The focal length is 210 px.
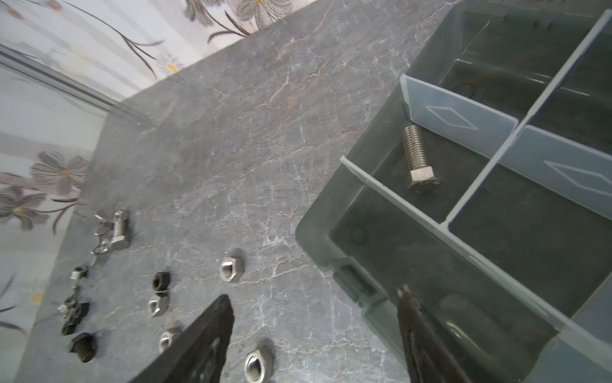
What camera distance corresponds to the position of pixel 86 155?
0.604 meters

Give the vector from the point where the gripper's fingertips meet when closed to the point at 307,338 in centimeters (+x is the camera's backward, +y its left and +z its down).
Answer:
(-9.3, 0.5, 7.5)

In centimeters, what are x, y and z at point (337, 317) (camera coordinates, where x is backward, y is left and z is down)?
(-18.0, -2.0, 10.4)

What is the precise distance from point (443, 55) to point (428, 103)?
57mm

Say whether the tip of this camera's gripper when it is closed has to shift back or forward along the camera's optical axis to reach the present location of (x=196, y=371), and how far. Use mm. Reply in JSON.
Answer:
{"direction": "back", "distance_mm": 32}

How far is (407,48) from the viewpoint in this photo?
8.43 inches

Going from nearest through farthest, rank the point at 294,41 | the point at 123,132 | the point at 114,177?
the point at 294,41, the point at 114,177, the point at 123,132

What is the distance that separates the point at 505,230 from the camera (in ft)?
0.465

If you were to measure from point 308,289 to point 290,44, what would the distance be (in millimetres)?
294

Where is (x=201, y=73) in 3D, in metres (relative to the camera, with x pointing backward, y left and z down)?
(-0.406, 0.212, -0.195)

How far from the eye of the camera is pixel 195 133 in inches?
14.20

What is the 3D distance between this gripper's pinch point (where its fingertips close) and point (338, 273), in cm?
5.2

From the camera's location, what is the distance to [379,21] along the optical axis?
0.239 m

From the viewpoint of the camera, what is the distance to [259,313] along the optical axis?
216 mm

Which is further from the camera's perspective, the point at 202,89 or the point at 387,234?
the point at 202,89

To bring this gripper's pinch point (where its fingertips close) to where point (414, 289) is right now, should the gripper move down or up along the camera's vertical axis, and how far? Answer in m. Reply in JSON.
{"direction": "down", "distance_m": 0.021}

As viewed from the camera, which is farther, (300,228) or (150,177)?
(150,177)

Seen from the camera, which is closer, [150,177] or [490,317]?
[490,317]

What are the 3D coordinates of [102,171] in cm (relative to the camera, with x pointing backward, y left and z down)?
(-51.9, 51.0, -2.7)

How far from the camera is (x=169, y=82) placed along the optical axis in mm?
468

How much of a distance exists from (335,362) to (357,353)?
0.82 inches

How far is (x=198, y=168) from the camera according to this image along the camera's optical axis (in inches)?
13.02

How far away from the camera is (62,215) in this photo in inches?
22.09

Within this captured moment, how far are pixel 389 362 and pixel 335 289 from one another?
5.9 cm

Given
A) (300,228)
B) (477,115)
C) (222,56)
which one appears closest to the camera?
(477,115)

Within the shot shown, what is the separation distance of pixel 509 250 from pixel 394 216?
0.072 m

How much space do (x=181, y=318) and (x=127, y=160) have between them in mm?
367
